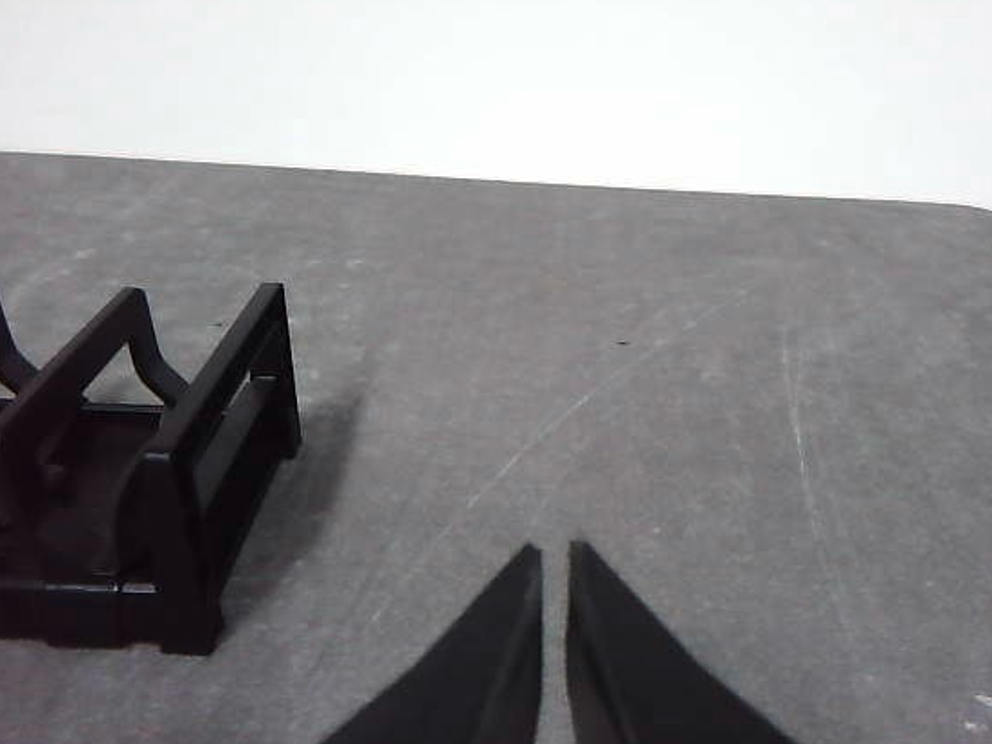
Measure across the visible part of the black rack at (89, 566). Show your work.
True size ~ 13.1 cm
Edge pixels: (129, 641), (131, 288)
Size in the image = sqrt((131 - 129)**2 + (641 - 288)**2) = 353 px
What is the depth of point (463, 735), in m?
0.07
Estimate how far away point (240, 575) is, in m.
0.29
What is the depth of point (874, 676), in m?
0.27
